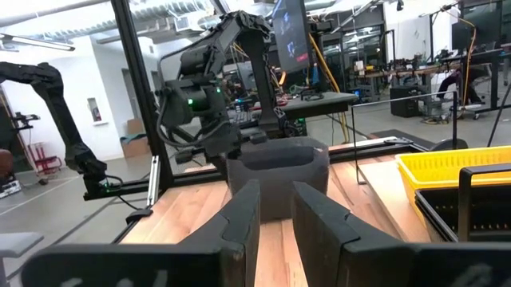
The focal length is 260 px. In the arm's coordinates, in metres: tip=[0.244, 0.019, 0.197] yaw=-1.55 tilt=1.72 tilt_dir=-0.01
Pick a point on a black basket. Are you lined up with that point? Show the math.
Black basket: at (483, 220)
Spot straight below the gripper: below the picture
Offset right in the picture ≈ 0.223 m
Offset up in the picture ≈ 0.157 m
Picture right, in the arm's axes = (cos(yaw), sin(yaw)) = (cos(-1.55), sin(-1.55)) = (0.021, -1.000)
Picture up, in the arm's axes = (-sin(yaw), cos(yaw)) = (1.000, 0.021)
Move = offset right · picture right + offset up · picture up = 0.223 · (0.021, -1.000) + 0.157 · (1.000, 0.021) = (0.162, -0.220) m
Goal = tip + move = (0.244, 0.019) + (0.162, -0.220) = (0.406, -0.201) m
Distance to move = √(0.162² + (-0.220)²) = 0.273 m
Lined up (within 0.02 m)? 0.273 ≥ 0.02, so no
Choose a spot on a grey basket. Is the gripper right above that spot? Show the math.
Grey basket: at (281, 162)
Spot straight below the gripper: below the picture
Offset right in the picture ≈ 0.027 m
Offset up in the picture ≈ 0.399 m
Picture right, in the arm's axes = (cos(yaw), sin(yaw)) = (cos(-1.55), sin(-1.55)) = (0.021, -1.000)
Picture up, in the arm's axes = (-sin(yaw), cos(yaw)) = (1.000, 0.021)
Move = offset right · picture right + offset up · picture up = 0.027 · (0.021, -1.000) + 0.399 · (1.000, 0.021) = (0.400, -0.019) m
Goal = tip + move = (0.244, 0.019) + (0.400, -0.019) = (0.644, 0.000) m
Distance to move = √(0.400² + (-0.019)²) = 0.400 m
Lined up (within 0.02 m)? 0.400 ≥ 0.02, so no
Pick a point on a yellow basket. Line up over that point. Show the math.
Yellow basket: at (428, 168)
Spot straight below the gripper: below the picture
Offset right in the picture ≈ 0.242 m
Offset up in the picture ≈ 0.276 m
Picture right, in the arm's axes = (cos(yaw), sin(yaw)) = (cos(-1.55), sin(-1.55)) = (0.021, -1.000)
Picture up, in the arm's axes = (-sin(yaw), cos(yaw)) = (1.000, 0.021)
Move = offset right · picture right + offset up · picture up = 0.242 · (0.021, -1.000) + 0.276 · (1.000, 0.021) = (0.281, -0.236) m
Goal = tip + move = (0.244, 0.019) + (0.281, -0.236) = (0.525, -0.217) m
Distance to move = √(0.281² + (-0.236)²) = 0.367 m
Lined up before moving (within 0.02 m)? 0.367 ≥ 0.02, so no
